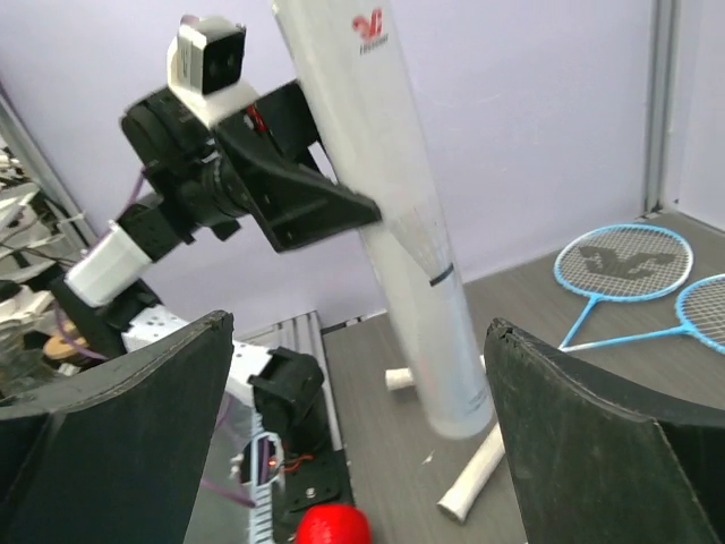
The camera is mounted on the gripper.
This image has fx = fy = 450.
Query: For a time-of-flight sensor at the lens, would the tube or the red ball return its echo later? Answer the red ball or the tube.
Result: The red ball.
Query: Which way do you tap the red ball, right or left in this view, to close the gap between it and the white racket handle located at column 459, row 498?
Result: Right.
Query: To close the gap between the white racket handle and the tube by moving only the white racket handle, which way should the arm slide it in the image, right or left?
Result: Left.
